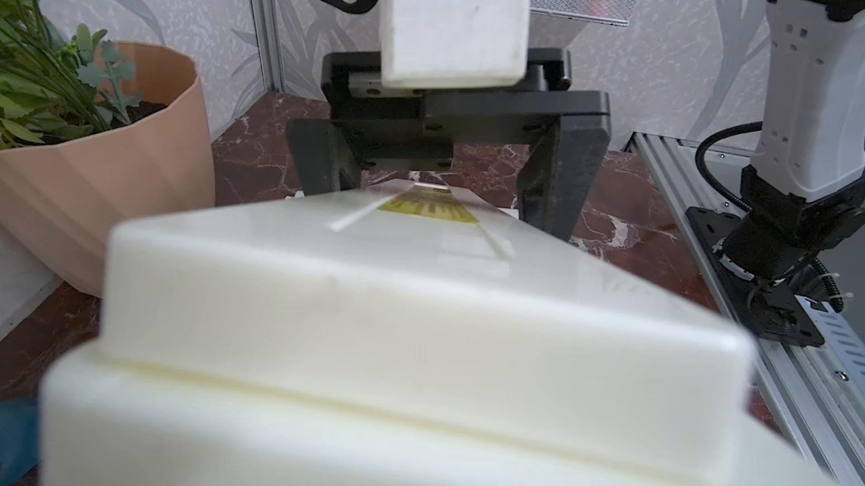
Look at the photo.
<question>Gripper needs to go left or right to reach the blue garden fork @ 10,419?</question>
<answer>left</answer>
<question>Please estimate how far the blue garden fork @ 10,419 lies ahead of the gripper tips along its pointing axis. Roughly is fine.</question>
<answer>5 in</answer>
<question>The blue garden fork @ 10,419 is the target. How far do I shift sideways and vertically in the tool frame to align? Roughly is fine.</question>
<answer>left by 11 in, then down by 7 in</answer>
